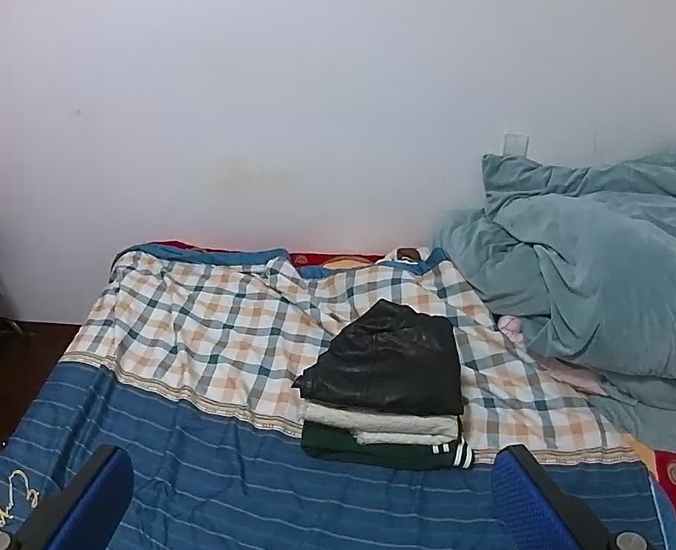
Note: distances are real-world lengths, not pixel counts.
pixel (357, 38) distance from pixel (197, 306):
0.93 m.
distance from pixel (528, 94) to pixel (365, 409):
1.08 m.
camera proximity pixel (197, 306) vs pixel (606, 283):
Pixel (606, 283).
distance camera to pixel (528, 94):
1.26 m.
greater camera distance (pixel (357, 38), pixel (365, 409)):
Pixel (357, 38).
